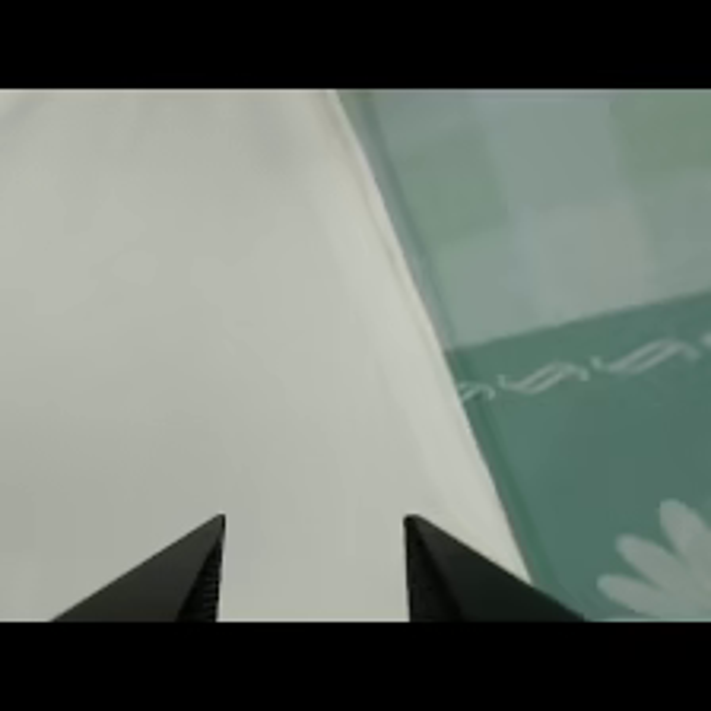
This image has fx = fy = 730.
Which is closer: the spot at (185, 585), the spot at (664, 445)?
the spot at (185, 585)
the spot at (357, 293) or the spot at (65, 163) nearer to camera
the spot at (357, 293)
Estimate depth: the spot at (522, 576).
319 mm
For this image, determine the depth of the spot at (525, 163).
262 mm
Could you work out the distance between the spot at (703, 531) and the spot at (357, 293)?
162 mm
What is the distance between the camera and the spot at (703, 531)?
271 mm
